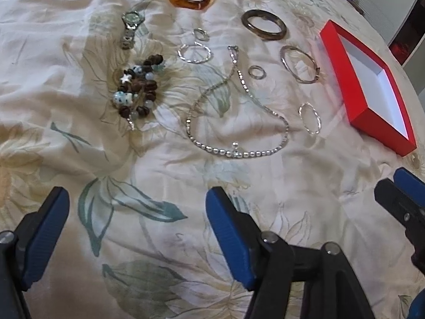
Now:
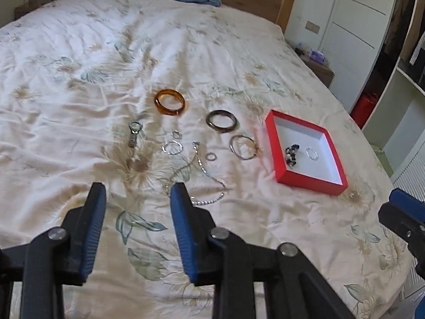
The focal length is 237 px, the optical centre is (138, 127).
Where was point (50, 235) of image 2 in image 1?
on the gripper
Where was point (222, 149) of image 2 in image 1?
[272, 63]
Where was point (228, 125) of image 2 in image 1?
[274, 30]
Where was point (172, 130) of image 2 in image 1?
[193, 27]
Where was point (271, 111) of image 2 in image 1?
[330, 22]
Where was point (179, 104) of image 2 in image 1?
out of view
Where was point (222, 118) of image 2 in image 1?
[264, 22]
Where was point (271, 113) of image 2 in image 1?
[331, 24]
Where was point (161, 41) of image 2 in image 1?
out of view
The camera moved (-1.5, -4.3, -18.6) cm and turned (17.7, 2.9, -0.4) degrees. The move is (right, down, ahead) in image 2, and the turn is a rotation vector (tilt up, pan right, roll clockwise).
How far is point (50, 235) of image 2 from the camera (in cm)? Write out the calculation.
In image 1: it moves with the camera, so can't triangulate
Estimated depth ≈ 7.6 cm
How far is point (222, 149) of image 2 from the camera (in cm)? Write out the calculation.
In image 1: (272, 63)
Lens distortion: too large to triangulate
Estimated depth ≈ 47.1 cm
